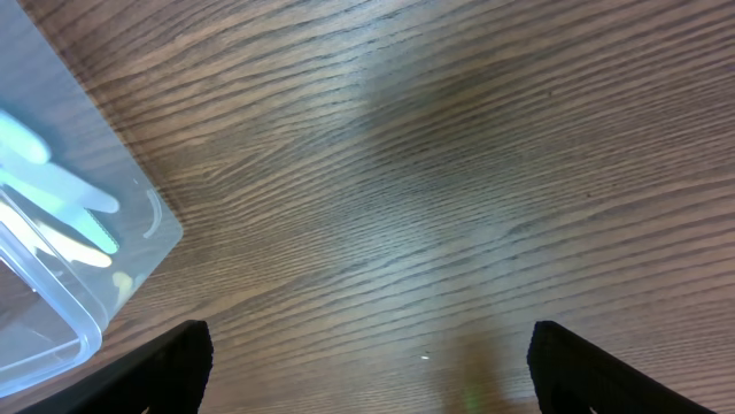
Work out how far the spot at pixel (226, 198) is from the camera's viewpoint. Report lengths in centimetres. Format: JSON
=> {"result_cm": 24.0}
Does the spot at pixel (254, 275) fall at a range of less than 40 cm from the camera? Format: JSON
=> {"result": true}
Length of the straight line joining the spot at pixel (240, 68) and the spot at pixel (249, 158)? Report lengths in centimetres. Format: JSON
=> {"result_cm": 5.2}
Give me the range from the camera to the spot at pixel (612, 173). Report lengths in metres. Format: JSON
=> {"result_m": 0.202}
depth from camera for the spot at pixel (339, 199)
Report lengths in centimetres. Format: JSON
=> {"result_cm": 23.0}
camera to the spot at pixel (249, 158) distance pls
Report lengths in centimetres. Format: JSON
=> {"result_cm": 22.6}
